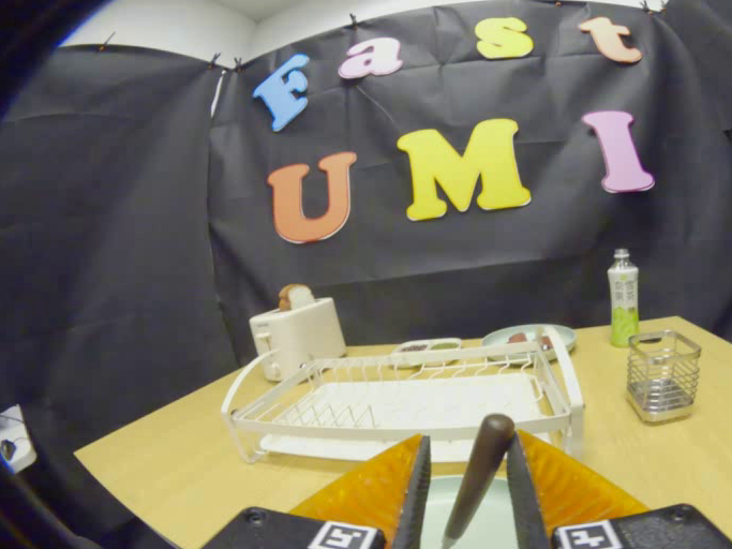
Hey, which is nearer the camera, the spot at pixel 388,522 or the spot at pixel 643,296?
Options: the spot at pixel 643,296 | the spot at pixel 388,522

the spot at pixel 388,522

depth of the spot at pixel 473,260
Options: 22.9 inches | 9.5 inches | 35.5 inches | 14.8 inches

35.5 inches

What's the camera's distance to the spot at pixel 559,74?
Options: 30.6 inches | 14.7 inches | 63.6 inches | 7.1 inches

30.6 inches

